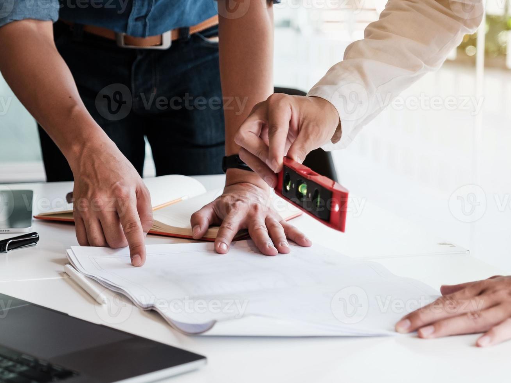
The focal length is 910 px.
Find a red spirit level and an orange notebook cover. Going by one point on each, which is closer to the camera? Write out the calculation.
Red spirit level: pixel (313, 194), depth ~ 95.7 cm
Orange notebook cover: pixel (179, 207), depth ~ 126.8 cm
Depths: 95.7 < 126.8
Closer: red spirit level
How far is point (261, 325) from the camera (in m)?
0.86
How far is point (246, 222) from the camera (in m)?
1.15
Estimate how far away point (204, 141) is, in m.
1.57
